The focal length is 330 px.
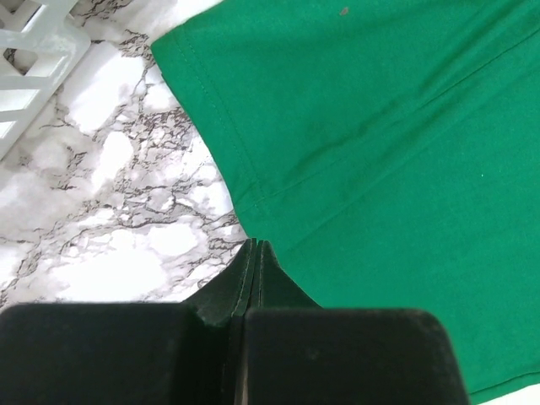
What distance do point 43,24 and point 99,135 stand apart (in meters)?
0.08

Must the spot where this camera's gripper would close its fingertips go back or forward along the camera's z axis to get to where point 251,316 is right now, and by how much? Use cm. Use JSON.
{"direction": "back", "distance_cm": 11.5}

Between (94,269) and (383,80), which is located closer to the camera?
(383,80)

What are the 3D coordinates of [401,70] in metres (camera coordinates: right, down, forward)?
(0.068, -0.072, 0.173)

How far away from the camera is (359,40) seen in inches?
6.52

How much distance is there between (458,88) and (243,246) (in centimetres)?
14.3

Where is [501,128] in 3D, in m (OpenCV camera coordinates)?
(0.130, -0.044, 0.186)

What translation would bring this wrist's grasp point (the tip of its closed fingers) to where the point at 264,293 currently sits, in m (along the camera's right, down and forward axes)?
(0.004, 0.004, -0.063)

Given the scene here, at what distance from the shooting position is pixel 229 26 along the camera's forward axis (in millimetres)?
166

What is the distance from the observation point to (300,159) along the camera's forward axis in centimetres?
19.1

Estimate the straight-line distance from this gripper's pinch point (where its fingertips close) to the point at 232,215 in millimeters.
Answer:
67

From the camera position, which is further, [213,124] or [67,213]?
[67,213]

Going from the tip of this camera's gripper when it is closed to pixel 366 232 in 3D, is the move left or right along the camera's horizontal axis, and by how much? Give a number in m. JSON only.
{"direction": "right", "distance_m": 0.066}

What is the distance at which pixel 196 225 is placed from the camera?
216 millimetres

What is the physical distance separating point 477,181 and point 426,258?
56 millimetres

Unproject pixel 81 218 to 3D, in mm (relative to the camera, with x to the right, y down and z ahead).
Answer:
(-127, 8, 218)

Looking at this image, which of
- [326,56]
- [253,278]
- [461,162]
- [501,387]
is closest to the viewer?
[253,278]

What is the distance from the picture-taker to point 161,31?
184mm

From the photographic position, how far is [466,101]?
17.9cm

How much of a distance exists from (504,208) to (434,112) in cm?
7.7

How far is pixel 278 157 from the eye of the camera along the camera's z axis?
0.19 meters

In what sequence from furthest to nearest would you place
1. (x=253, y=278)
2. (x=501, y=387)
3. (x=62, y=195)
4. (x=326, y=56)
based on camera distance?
(x=501, y=387)
(x=62, y=195)
(x=326, y=56)
(x=253, y=278)

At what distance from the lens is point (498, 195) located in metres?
0.20

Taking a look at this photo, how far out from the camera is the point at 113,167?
207 millimetres

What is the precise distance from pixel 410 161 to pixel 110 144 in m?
0.18

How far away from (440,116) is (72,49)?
0.635ft
